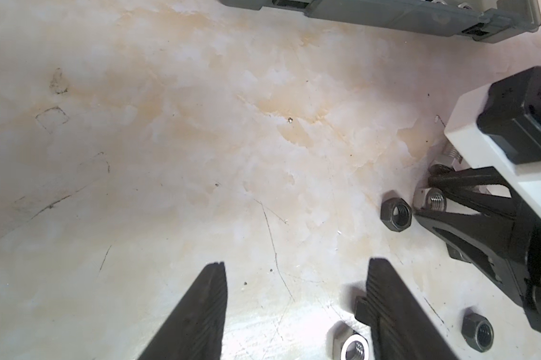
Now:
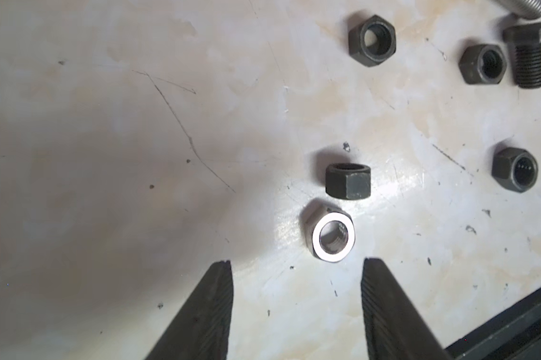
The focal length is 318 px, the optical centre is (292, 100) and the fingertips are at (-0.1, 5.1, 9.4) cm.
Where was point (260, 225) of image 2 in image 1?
[305, 331]
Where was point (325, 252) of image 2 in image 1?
out of view
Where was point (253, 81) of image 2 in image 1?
[320, 223]
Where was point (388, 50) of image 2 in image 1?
[406, 224]
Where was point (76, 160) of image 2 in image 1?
[206, 252]
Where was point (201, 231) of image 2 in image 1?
[267, 326]
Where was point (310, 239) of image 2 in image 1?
[338, 352]
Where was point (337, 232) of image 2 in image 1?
[355, 350]
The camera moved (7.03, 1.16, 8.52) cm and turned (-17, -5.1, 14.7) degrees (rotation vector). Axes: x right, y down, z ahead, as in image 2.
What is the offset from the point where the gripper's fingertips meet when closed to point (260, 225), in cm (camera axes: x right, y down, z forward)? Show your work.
Match in image 1: (305, 331)
Lens distortion: small
Corrected for the turn = (305, 331) rotated by (17, 5.1, -14.7) degrees = (369, 200)
Parallax in x = 369 - 260 = 109 px
Pixels from centre = 369 - 292 = 77 px
Depth = (focal length * move right - pixels from centre * move ahead) / parallax = (318 * 7.03 - 77 * 8.52) / 109 = (2235.54 - 656.04) / 109 = 1579.5 / 109 = 14.5 cm
Right of the camera ≈ -1.5 cm
Down from the camera ≈ 5.3 cm
Offset = (right, down, depth) - fingertips = (-1.5, 5.3, 14.5) - (-0.1, 5.1, 9.4) = (-1.4, 0.2, 5.1) cm
Between the fingers? no
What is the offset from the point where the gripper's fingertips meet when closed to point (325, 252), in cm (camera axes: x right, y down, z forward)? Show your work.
Match in image 1: out of view, so can't triangulate
Depth by eye ≈ 14.7 cm
Right of the camera ≈ 1.5 cm
Down from the camera ≈ 6.6 cm
Offset = (right, down, depth) - fingertips = (1.5, 6.6, 14.7) - (-0.1, 5.1, 9.4) = (1.6, 1.5, 5.3) cm
Between the fingers? no
